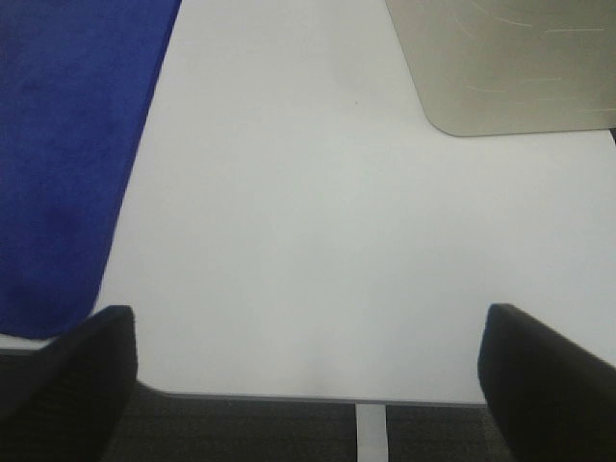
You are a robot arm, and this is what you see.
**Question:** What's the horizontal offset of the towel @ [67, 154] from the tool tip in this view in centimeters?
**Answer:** left: 19.4cm

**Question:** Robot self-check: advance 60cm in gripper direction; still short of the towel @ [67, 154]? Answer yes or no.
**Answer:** no

